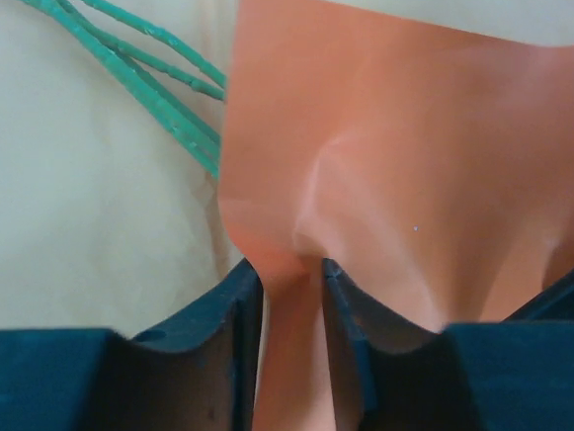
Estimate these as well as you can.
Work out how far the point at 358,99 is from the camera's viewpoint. Around 0.17 m.
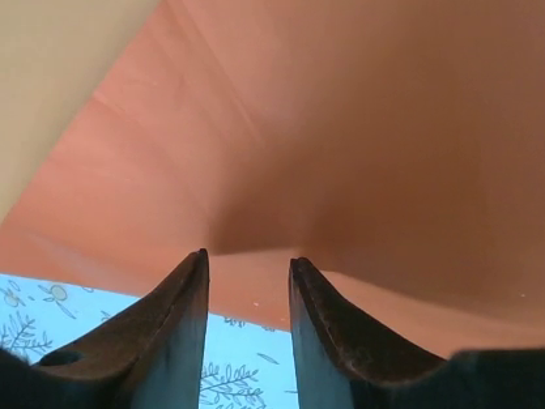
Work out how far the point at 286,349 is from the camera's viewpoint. Around 0.19 m.
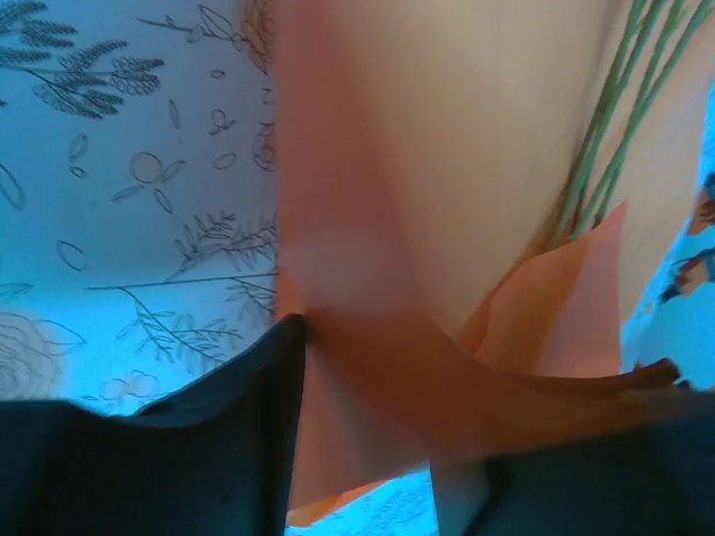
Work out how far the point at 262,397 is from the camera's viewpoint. Around 0.09 m.
